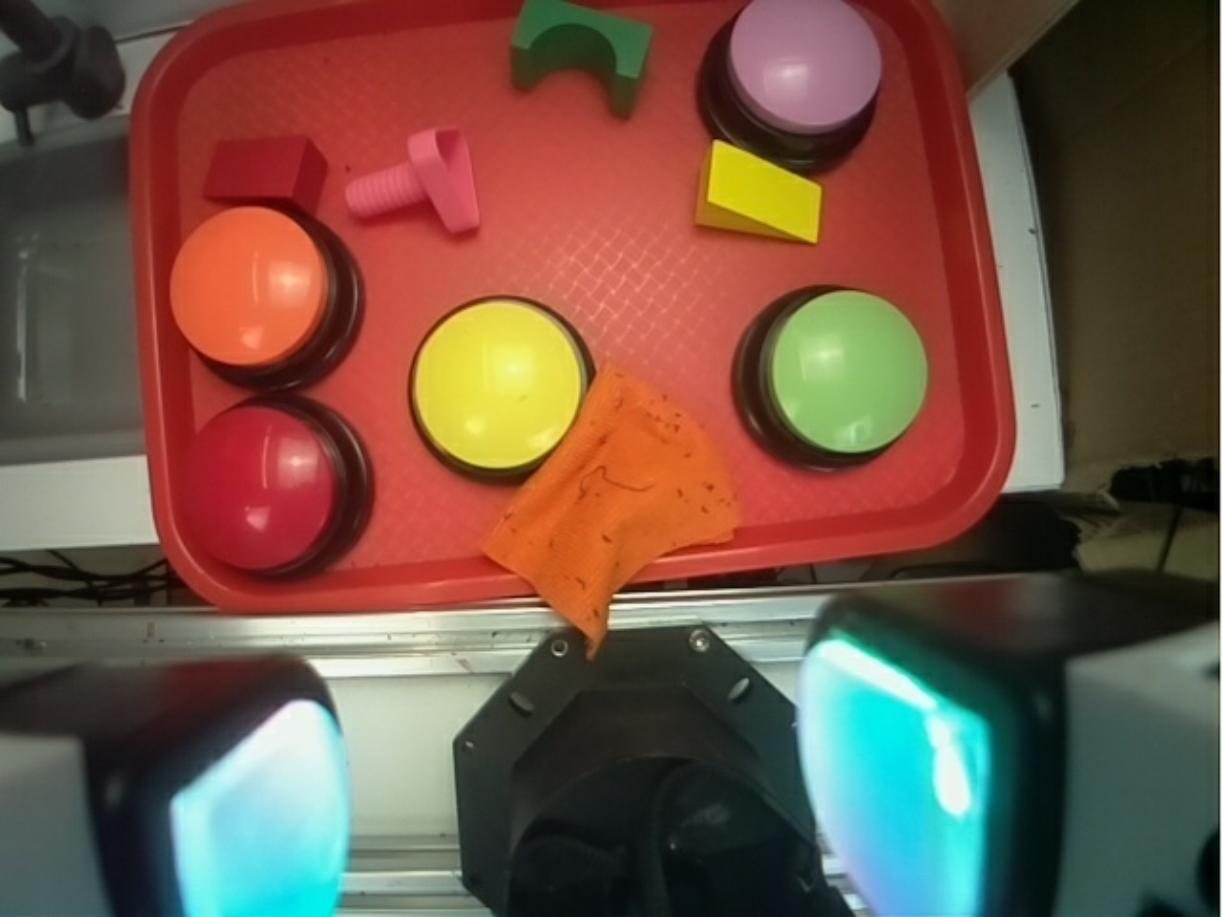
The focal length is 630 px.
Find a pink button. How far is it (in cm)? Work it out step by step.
Pixel: (260, 472)
Opposite edges: (243, 567), (275, 410)
Size in the image = sqrt((275 - 243)**2 + (567 - 410)**2) = 160 px
Actual size ~ 7.0 cm
Distance = focal length * actual size / size in the image = 630 * 7.0 / 160 = 27.6 cm
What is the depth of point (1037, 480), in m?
0.318
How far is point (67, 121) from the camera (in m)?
0.307
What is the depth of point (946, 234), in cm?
30.7
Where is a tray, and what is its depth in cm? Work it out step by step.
Pixel: (587, 191)
Opposite edges: (139, 318), (991, 257)
Size in the image = sqrt((991 - 139)**2 + (318 - 257)**2) = 854 px
Actual size ~ 41.2 cm
Distance = focal length * actual size / size in the image = 630 * 41.2 / 854 = 30.4 cm
